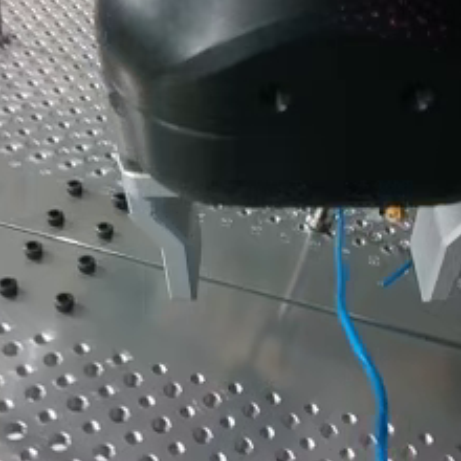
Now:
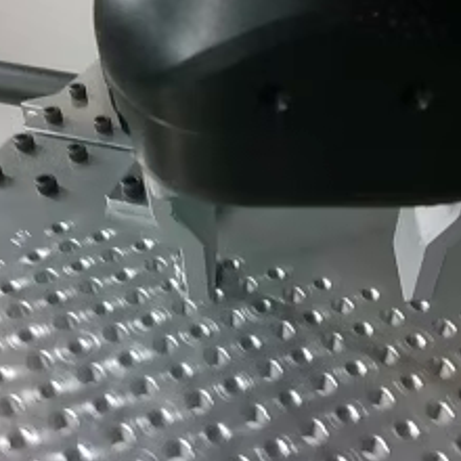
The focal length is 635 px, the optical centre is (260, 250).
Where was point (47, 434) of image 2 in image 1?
out of view
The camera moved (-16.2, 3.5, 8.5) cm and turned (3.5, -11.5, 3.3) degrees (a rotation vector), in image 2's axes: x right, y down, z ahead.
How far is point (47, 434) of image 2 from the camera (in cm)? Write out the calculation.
Same point in image 1: out of view, so can't triangulate
Depth ≈ 20.6 cm
